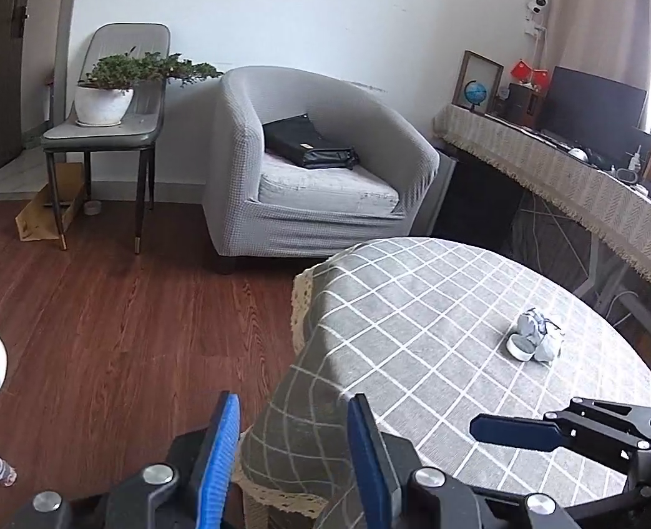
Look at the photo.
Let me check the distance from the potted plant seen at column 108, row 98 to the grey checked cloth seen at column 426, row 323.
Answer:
1245 mm
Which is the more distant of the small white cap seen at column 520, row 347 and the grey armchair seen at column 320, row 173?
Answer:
the grey armchair
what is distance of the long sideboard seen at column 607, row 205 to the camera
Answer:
903 mm
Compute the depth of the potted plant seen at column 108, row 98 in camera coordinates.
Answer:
1059 mm
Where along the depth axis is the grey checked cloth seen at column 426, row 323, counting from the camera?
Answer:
354 mm
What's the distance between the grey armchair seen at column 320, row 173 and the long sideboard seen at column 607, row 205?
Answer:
914 mm
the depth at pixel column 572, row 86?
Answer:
1399 mm
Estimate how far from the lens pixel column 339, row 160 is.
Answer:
1331 mm
